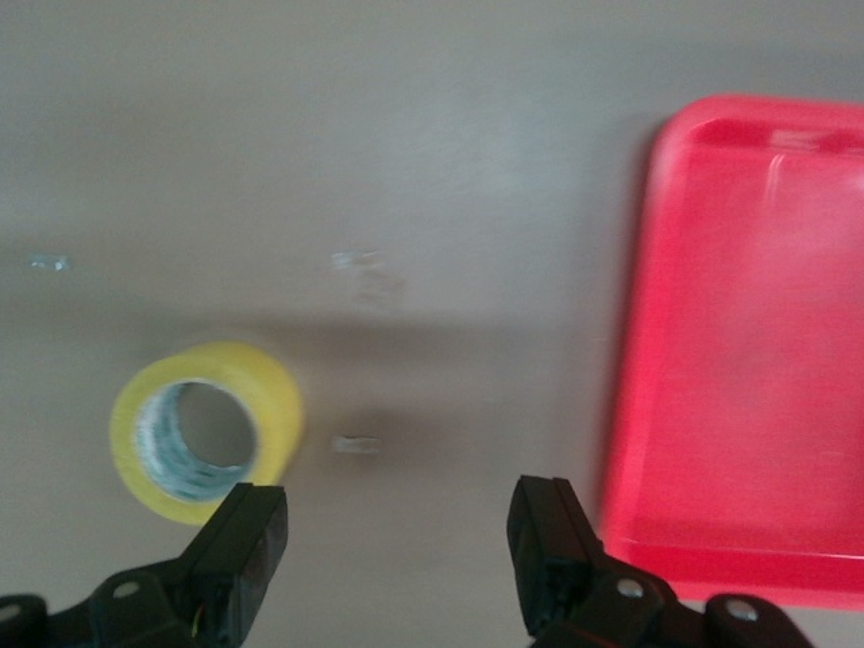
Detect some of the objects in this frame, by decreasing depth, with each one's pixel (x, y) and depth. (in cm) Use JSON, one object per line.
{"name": "red plastic tray", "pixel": [737, 450], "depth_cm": 37.0}
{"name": "yellow tape roll", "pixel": [151, 458], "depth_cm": 32.3}

